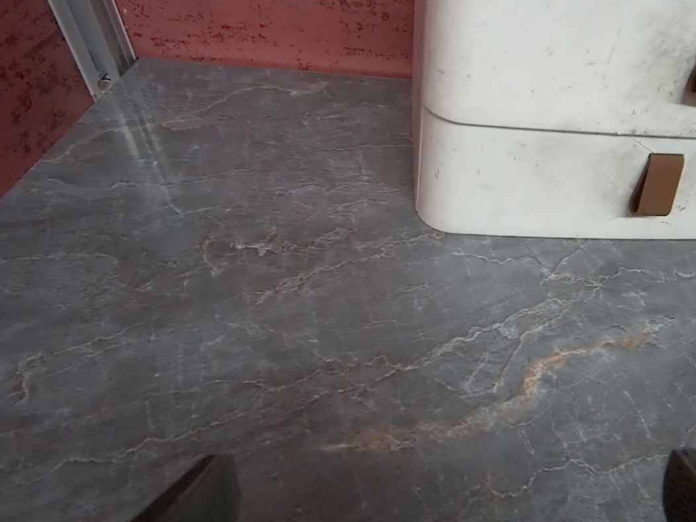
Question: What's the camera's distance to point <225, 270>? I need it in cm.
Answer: 26.5 centimeters

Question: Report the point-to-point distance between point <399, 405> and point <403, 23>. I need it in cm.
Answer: 32.8 centimeters

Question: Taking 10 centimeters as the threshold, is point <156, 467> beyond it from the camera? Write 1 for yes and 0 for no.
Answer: 1

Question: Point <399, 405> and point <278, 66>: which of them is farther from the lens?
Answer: point <278, 66>

